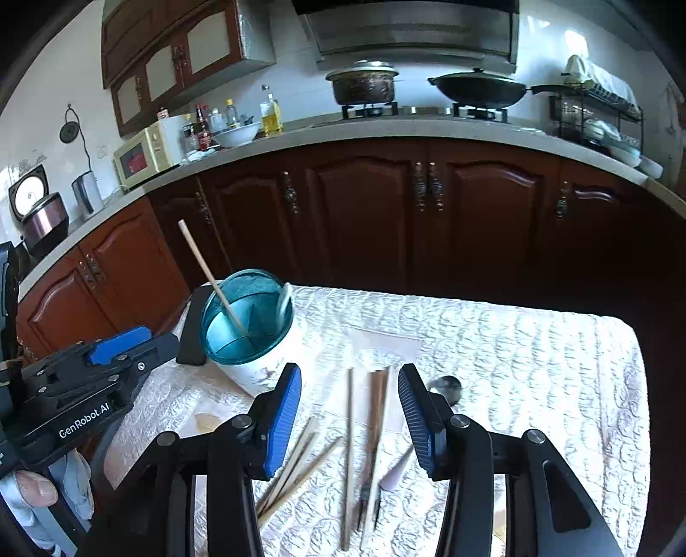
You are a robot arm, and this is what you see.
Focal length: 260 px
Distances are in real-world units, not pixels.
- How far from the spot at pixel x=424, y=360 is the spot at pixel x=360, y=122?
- about 59.9 cm
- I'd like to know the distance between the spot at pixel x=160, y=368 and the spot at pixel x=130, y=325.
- about 83.1 cm
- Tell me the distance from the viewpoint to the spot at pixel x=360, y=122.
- about 57.0 cm
